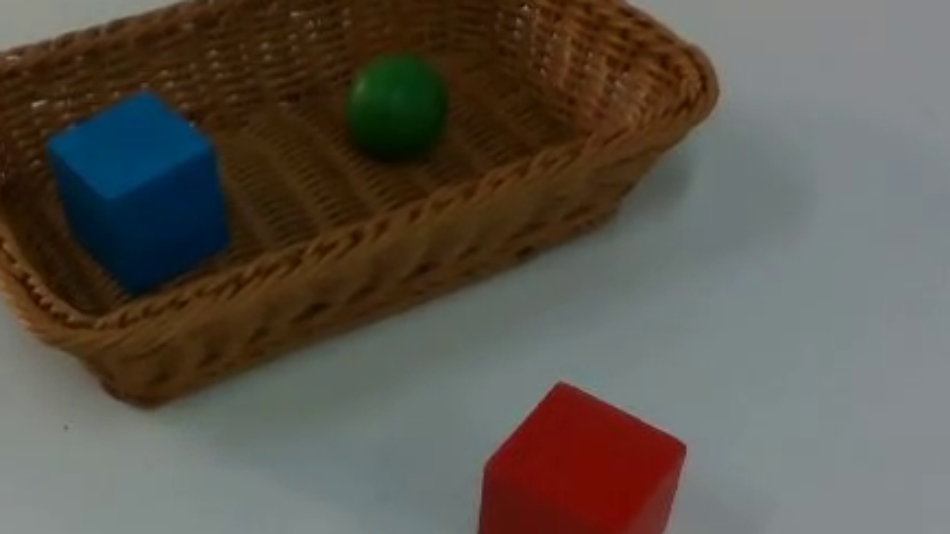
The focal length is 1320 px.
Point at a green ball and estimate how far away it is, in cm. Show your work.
Pixel: (397, 99)
Edges: (397, 55), (397, 158)
Span in the image = 158 − 55 = 103 px
Actual span ≈ 4.3 cm
Depth = focal length × actual span ÷ span in the image = 1320 × 4.3 ÷ 103 = 55.1 cm
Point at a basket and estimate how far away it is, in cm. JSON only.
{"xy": [571, 88], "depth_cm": 59.8}
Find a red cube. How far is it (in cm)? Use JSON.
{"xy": [582, 480], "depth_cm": 43.1}
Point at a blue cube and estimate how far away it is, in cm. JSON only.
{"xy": [136, 168], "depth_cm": 51.3}
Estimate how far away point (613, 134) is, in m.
0.52
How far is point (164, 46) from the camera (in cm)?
59.3
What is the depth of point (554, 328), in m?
0.54
